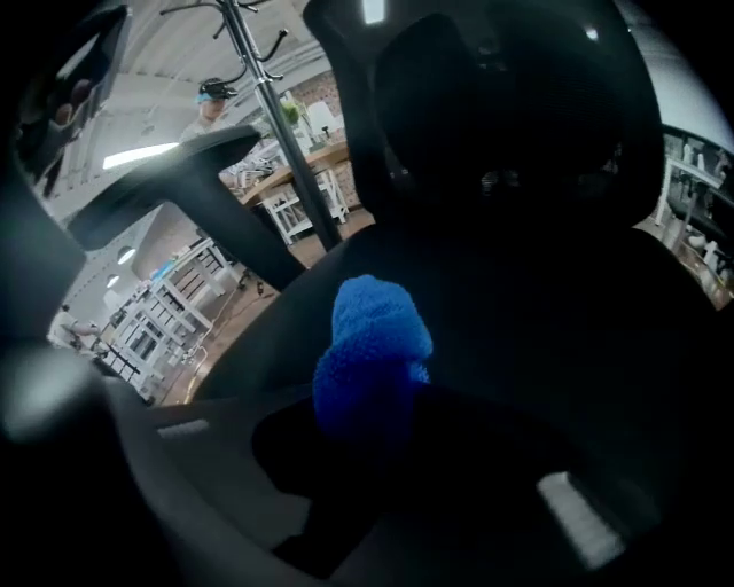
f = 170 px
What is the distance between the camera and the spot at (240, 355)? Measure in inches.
It's roughly 5.8 inches from the lens.

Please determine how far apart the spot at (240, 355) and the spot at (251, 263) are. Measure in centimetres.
approx 12.0 centimetres

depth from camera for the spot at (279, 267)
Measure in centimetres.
It's 23.2 centimetres away.

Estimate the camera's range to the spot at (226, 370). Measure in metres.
The camera is 0.136 metres from the spot at (226, 370).

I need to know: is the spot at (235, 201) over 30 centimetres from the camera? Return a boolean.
False

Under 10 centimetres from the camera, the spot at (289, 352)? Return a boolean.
False

